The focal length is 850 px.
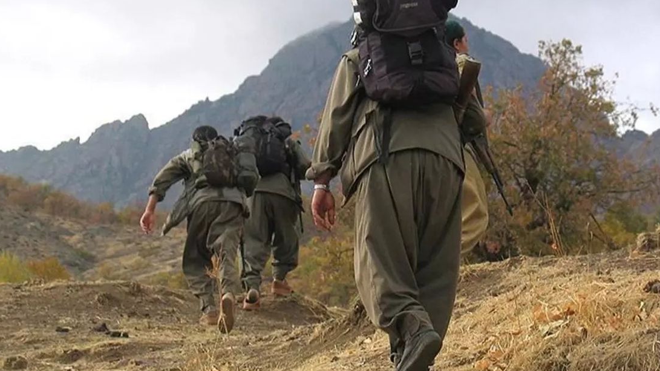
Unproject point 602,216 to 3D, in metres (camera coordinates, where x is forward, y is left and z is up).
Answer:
(24.72, -7.96, -0.90)

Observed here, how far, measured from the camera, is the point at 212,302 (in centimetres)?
886

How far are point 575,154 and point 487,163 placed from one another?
18.9 m

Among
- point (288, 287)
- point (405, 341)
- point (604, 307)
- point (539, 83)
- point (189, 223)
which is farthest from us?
point (539, 83)

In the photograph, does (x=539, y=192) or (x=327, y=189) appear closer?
(x=327, y=189)

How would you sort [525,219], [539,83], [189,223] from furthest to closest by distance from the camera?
[539,83] > [525,219] > [189,223]

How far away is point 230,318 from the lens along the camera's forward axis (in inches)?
293

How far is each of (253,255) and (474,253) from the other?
33.6 feet

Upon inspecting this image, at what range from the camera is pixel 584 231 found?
20700 mm

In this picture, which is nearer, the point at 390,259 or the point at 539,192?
the point at 390,259

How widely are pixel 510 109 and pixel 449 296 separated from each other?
807 inches

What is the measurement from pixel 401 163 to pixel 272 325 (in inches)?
258

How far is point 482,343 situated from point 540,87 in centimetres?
2263

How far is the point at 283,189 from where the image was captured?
9.61m

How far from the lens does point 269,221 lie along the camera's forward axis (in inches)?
387

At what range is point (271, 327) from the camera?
9947 millimetres

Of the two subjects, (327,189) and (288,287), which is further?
(288,287)

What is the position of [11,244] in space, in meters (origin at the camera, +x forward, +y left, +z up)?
(45.27, 16.78, -3.10)

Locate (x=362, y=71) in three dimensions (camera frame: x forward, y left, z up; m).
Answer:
(3.88, -0.15, 0.52)

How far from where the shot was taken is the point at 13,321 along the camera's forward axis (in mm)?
9208

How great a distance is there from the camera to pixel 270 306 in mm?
10965

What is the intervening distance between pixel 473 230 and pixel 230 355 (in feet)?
6.26

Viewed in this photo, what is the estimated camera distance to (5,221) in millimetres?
49121
